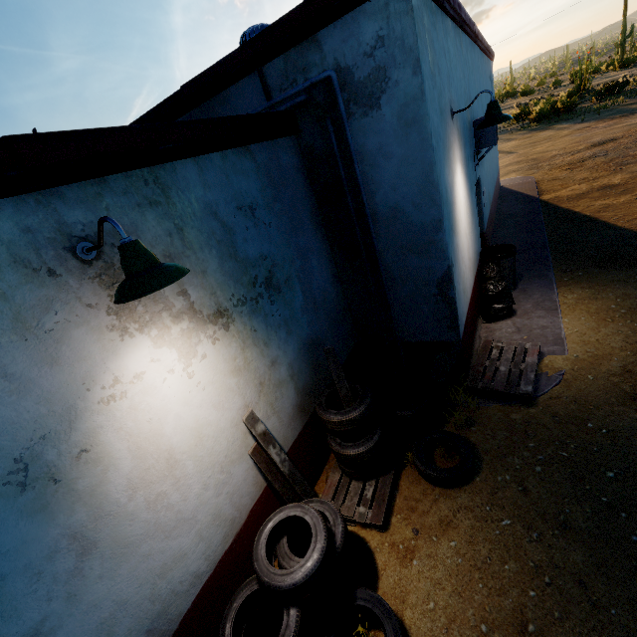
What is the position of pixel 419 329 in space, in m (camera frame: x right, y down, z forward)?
(1.52, 0.17, 4.79)

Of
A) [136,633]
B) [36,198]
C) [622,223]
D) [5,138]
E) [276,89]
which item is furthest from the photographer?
[622,223]

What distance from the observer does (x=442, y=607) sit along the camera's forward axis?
9.01 ft

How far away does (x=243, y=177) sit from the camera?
3289mm

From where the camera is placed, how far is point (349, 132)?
12.1 ft

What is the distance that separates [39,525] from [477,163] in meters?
8.12

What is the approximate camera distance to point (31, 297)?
1847 mm

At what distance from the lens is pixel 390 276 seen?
4535mm

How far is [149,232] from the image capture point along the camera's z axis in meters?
2.45

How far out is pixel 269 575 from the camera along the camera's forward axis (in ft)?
8.28

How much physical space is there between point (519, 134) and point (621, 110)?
21.5 feet

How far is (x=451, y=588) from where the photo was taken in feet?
9.30

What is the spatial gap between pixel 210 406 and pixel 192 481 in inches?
24.2

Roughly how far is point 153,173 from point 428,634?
14.3 feet

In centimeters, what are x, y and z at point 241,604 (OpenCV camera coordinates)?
(-66, 245, 273)

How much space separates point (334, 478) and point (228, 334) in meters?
2.36

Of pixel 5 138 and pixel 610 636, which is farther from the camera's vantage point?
pixel 610 636

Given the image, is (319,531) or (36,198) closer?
(36,198)

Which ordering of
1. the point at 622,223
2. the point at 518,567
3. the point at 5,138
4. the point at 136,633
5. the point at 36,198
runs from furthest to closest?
the point at 622,223, the point at 518,567, the point at 136,633, the point at 36,198, the point at 5,138

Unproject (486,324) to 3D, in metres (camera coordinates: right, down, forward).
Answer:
(3.17, 0.12, 6.02)

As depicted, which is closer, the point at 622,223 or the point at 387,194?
the point at 387,194

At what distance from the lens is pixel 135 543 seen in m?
2.29

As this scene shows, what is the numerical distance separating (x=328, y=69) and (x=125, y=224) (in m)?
2.85
